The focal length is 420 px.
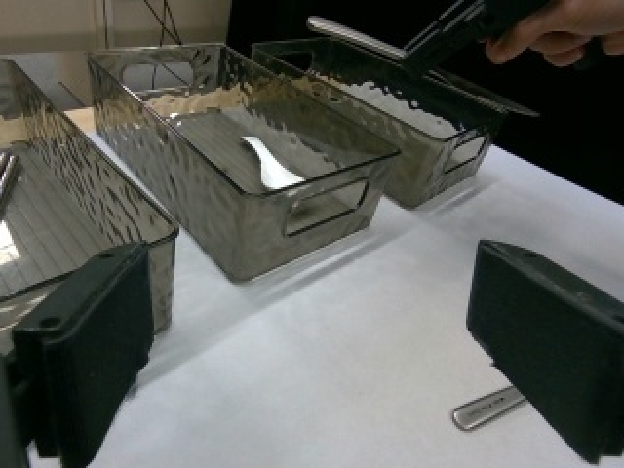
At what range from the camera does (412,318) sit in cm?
30.8

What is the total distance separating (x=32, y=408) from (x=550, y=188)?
58.0 centimetres

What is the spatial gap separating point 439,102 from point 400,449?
1.349ft

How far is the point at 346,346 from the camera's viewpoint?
274 millimetres

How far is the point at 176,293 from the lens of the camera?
0.906ft

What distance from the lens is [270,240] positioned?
11.20 inches

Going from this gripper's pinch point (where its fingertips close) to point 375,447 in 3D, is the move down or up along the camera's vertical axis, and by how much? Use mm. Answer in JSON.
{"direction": "down", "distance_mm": 106}

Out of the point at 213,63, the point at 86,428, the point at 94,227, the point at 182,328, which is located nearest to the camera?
the point at 86,428

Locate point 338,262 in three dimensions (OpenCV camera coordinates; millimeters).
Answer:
(20, 22, 338)

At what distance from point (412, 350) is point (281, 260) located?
108 mm

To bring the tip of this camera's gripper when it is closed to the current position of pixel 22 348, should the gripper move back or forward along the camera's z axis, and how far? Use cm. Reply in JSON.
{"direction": "back", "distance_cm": 5.5}

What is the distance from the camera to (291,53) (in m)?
0.542

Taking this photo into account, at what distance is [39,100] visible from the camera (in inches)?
11.80

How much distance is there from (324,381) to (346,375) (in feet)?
0.048

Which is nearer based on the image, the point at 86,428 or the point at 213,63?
the point at 86,428

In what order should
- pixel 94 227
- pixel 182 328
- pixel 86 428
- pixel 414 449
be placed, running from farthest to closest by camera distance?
pixel 94 227 > pixel 182 328 > pixel 414 449 > pixel 86 428

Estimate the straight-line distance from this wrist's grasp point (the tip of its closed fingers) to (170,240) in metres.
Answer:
0.118

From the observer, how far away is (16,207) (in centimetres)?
30.0

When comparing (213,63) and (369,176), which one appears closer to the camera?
(369,176)

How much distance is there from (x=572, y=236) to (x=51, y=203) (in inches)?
19.09

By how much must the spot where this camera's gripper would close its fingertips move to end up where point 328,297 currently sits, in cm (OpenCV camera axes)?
(1.1, 3.8, 19.1)

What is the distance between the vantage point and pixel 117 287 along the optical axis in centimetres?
7.4

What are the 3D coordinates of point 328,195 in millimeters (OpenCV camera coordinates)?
(15, -36, 402)

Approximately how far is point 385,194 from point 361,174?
129 millimetres

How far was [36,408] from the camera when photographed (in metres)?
0.060

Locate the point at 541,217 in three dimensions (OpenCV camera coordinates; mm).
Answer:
(242, -18, 467)

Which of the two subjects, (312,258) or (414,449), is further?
(312,258)
